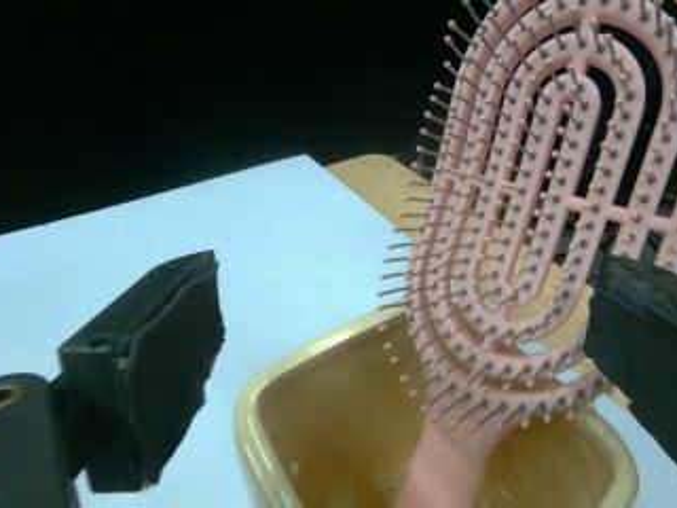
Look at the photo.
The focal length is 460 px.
| 3D dist the surface at 240,407 to the surface at 17,363 | 0.227 m |
| direct distance the surface at 263,365–the surface at 7,278 | 0.214 m |
| farther target (the surface at 225,43, the surface at 17,363) | The surface at 225,43 |
| the surface at 7,278 distance to camera | 0.343 m |
| the surface at 263,365 distance to camera | 0.273 m |
